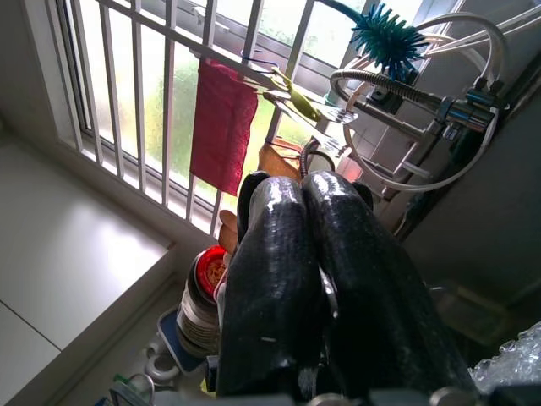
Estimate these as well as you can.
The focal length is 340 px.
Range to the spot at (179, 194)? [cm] 110.4 cm
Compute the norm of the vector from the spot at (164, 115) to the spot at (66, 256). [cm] 56.4 cm
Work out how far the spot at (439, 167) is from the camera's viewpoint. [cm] 55.7 cm
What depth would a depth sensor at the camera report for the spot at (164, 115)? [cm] 92.5 cm
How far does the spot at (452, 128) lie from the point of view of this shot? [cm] 37.7 cm
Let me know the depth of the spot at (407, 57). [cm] 38.4 cm
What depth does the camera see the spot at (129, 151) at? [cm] 112.4 cm
